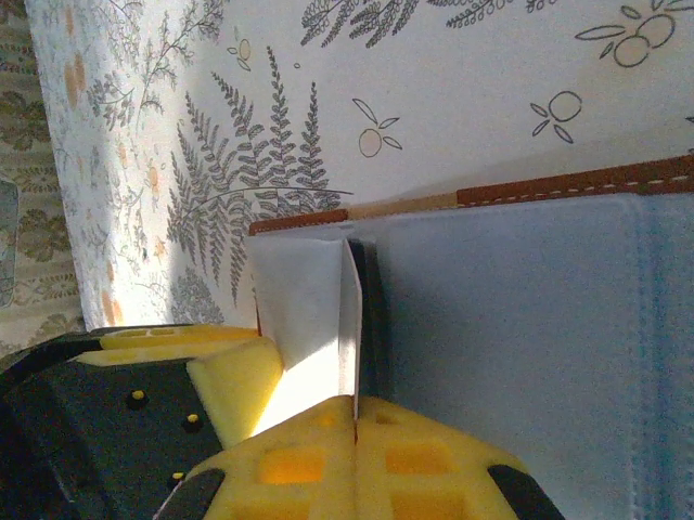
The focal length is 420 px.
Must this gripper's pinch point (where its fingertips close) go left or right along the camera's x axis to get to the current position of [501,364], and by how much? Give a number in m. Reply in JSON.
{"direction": "right", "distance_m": 0.032}

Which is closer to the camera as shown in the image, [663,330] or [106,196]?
[663,330]

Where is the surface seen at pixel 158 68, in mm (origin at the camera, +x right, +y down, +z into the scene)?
(-99, -98, 216)

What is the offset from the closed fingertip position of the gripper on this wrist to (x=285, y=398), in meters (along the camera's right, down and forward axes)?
(-0.025, 0.016, 0.065)

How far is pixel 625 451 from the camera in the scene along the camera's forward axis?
0.077 metres

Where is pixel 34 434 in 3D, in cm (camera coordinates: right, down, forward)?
(-8.5, 4.7, 11.3)

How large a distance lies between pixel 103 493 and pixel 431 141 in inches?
5.19

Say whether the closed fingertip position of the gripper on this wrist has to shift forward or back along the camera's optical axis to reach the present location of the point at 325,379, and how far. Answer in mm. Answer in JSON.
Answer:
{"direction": "forward", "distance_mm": 50}

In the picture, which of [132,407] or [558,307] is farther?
[132,407]

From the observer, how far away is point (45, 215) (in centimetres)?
53.6

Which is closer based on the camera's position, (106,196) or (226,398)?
(226,398)

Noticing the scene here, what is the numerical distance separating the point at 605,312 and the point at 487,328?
25 mm

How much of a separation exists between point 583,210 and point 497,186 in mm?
21

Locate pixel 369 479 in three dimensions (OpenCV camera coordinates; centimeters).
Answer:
(0.3, 3.2, 6.1)

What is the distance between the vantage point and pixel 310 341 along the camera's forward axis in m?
0.147

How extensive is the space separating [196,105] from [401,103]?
4.83 inches

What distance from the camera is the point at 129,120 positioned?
0.265 m

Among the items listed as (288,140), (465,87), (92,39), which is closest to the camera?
(465,87)

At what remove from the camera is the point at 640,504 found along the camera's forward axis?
0.253 ft

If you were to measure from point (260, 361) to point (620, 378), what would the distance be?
0.108 metres

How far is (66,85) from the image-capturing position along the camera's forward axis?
0.370 m

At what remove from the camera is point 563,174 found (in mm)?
82

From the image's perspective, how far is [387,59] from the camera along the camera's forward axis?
108 millimetres

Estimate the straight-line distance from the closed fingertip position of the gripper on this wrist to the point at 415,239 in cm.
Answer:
4.5

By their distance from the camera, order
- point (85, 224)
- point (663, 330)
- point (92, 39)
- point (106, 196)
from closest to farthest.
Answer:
point (663, 330) → point (92, 39) → point (106, 196) → point (85, 224)

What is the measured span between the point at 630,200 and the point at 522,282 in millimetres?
24

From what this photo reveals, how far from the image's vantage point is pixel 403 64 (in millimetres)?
105
